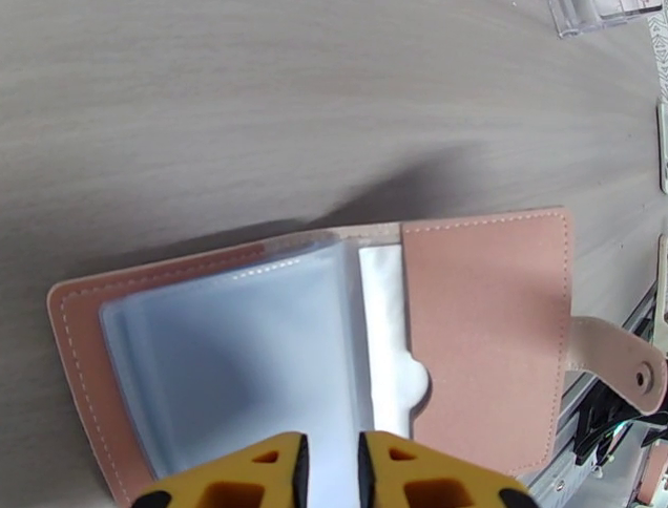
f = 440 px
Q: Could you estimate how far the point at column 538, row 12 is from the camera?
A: Seen from the camera, the point at column 538, row 12 lies at a depth of 0.207 m.
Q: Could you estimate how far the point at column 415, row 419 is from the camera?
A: Seen from the camera, the point at column 415, row 419 lies at a depth of 0.141 m.
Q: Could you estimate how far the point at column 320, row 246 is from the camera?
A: Seen from the camera, the point at column 320, row 246 lies at a depth of 0.121 m.
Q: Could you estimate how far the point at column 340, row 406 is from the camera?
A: Seen from the camera, the point at column 340, row 406 lies at a depth of 0.126 m.
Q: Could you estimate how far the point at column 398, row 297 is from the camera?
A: Seen from the camera, the point at column 398, row 297 lies at a depth of 0.134 m.
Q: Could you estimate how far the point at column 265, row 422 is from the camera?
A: Seen from the camera, the point at column 265, row 422 lies at a depth of 0.112 m.
